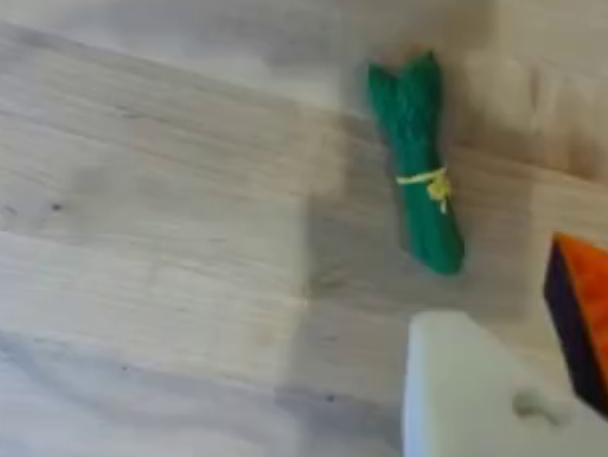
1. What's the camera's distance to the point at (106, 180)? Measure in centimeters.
34.8 centimetres
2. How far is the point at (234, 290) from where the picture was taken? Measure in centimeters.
35.9 centimetres
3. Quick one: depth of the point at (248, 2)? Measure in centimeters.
33.3 centimetres
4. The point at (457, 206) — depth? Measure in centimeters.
35.4 centimetres
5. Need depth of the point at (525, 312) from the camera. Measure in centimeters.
36.5 centimetres
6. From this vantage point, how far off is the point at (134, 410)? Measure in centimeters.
36.9 centimetres
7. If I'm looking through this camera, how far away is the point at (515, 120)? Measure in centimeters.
34.6 centimetres
